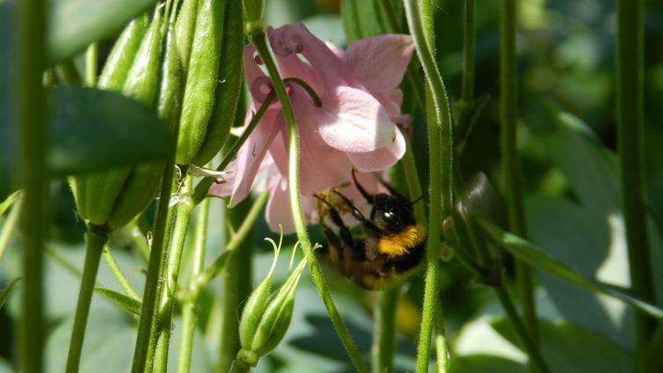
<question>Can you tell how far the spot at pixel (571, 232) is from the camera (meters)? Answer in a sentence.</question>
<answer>The spot at pixel (571, 232) appears at a camera distance of 0.288 m.</answer>
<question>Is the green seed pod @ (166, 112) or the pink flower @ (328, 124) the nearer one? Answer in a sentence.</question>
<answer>Of the green seed pod @ (166, 112) and the pink flower @ (328, 124), the shallower in depth is the green seed pod.</answer>
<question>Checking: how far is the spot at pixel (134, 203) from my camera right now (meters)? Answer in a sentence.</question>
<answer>The spot at pixel (134, 203) has a depth from the camera of 0.173 m.</answer>
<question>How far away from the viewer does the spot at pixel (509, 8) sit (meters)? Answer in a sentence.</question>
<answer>The photo places the spot at pixel (509, 8) at a depth of 0.239 m.</answer>
